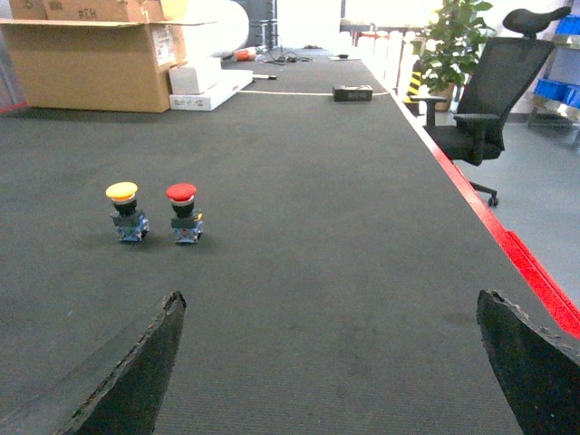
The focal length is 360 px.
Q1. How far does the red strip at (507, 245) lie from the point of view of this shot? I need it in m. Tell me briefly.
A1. That's 0.530 metres.

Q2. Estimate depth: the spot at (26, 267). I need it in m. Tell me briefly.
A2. It's roughly 0.462 metres from the lens.

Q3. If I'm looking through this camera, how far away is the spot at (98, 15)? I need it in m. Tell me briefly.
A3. That's 1.022 metres.

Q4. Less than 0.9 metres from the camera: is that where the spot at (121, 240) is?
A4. Yep.

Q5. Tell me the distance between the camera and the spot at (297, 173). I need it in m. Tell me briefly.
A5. 0.751 metres or so.

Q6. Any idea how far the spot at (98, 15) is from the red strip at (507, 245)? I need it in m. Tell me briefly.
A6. About 1.176 metres apart.

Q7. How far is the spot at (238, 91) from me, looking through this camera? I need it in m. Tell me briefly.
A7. Depth: 1.409 metres.

